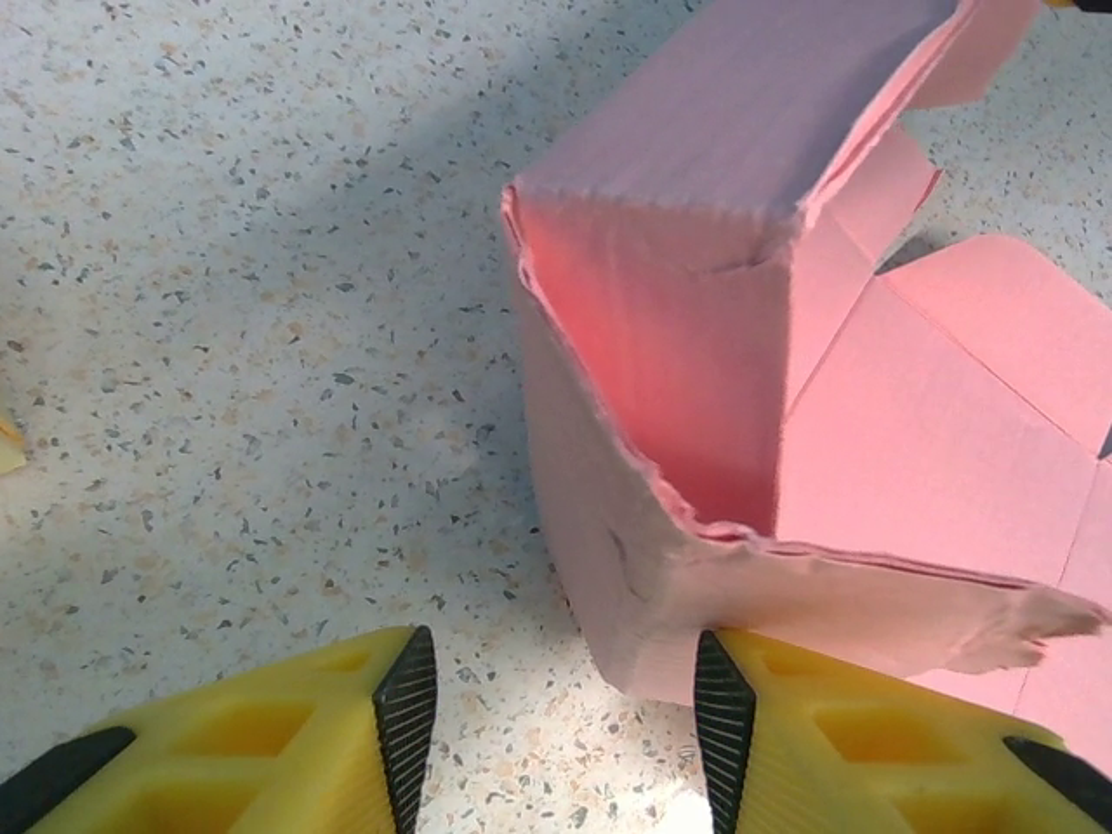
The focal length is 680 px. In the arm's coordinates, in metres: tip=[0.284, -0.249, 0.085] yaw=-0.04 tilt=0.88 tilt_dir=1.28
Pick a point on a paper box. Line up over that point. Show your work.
Paper box: at (669, 348)
Going straight down, the gripper lands at: (477, 669)
Offset right in the picture ≈ 0.004 m
Offset up in the picture ≈ 0.035 m
Picture right, in the arm's axes = (cos(yaw), sin(yaw)) = (cos(-0.04), sin(-0.04)) = (0.999, -0.040)
Picture up, in the arm's axes = (-sin(yaw), cos(yaw)) = (0.040, 0.999)
Move = offset right · picture right + offset up · picture up = 0.004 · (0.999, -0.040) + 0.035 · (0.040, 0.999) = (0.005, 0.035) m
Goal = tip + move = (0.284, -0.249) + (0.005, 0.035) = (0.289, -0.214) m
Distance to move = √(0.005² + 0.035²) = 0.035 m
Lined up already (within 0.02 m)? 0.035 ≥ 0.02, so no
